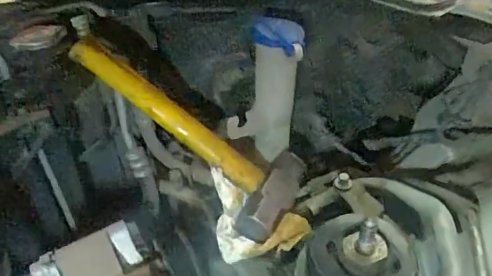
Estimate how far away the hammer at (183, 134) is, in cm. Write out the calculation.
Edges: (82, 40), (305, 231)
Physical span parallel to the image plane ≈ 31.4 cm
Span in the image = √((305 − 82)² + (231 − 40)²) = 294 px
Focal length ≈ 470 px
Distance from the camera = focal length × physical span ÷ span in the image = 470 × 31.4 ÷ 294 = 50.2 cm
